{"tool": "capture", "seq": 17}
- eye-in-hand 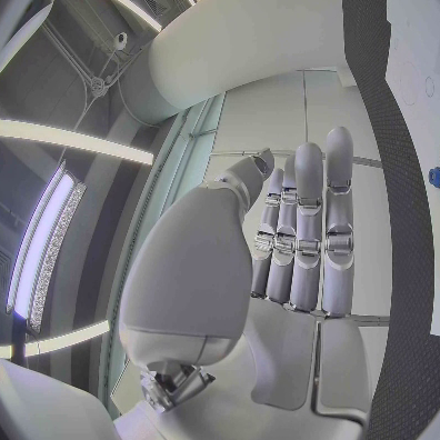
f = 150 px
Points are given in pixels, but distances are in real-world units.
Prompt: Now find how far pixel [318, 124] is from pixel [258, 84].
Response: about 875 millimetres

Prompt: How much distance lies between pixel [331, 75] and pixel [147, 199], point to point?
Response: about 2424 millimetres

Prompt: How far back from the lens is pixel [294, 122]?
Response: about 1112 millimetres

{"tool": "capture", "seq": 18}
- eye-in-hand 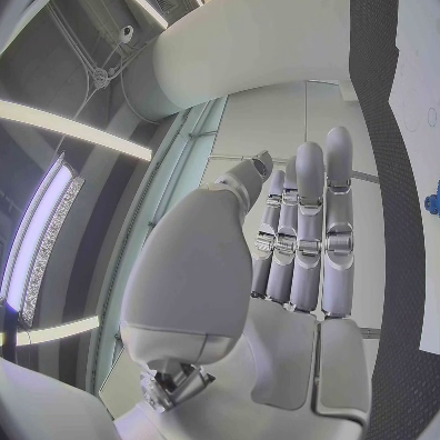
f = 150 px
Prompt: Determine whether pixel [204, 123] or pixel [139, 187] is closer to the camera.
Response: pixel [139, 187]

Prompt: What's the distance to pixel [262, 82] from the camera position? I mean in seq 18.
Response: about 1047 millimetres

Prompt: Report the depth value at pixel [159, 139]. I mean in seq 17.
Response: about 1838 millimetres

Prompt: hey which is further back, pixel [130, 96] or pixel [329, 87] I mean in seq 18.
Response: pixel [130, 96]

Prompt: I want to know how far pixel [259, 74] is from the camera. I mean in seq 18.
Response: about 993 millimetres

